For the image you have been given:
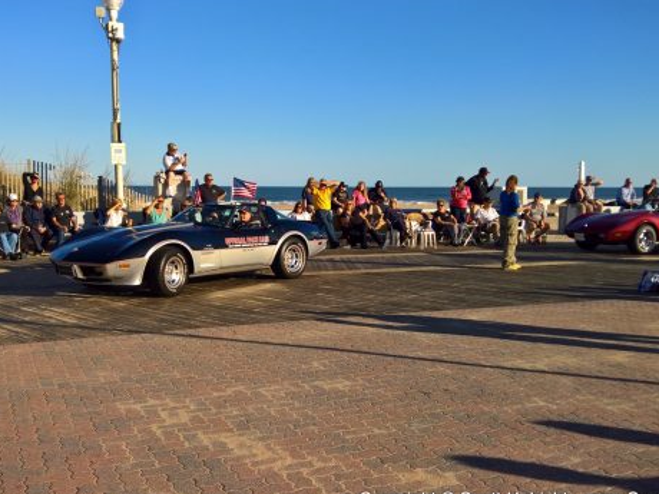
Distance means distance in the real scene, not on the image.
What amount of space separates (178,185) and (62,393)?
45.8ft

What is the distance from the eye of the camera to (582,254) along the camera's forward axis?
720 inches

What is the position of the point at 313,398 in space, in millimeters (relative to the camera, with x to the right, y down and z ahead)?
(-126, 1148, 5762)

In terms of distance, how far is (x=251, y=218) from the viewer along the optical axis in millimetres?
12373

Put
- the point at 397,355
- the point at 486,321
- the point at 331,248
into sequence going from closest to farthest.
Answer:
1. the point at 397,355
2. the point at 486,321
3. the point at 331,248

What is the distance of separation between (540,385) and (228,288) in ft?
21.2

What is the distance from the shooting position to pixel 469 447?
4.77 m

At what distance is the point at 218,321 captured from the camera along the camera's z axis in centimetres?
890

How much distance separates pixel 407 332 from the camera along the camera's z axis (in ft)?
27.2

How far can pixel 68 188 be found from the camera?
21.2 metres

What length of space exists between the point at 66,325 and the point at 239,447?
4.57 metres

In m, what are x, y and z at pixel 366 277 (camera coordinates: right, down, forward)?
(0.62, 0.52, 13.18)

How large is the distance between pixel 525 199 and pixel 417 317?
56.3 ft

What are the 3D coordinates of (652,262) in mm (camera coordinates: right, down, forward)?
(6742, 330, 16310)

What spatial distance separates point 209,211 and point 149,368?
576 centimetres

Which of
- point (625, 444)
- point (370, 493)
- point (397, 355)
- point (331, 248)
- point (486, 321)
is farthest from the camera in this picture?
point (331, 248)

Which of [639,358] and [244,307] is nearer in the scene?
[639,358]

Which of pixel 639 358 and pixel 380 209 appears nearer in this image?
pixel 639 358

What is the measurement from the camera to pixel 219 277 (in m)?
13.1

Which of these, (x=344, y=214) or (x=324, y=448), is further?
(x=344, y=214)

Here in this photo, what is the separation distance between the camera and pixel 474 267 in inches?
594

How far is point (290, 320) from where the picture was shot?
29.6 ft

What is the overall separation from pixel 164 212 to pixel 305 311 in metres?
7.58
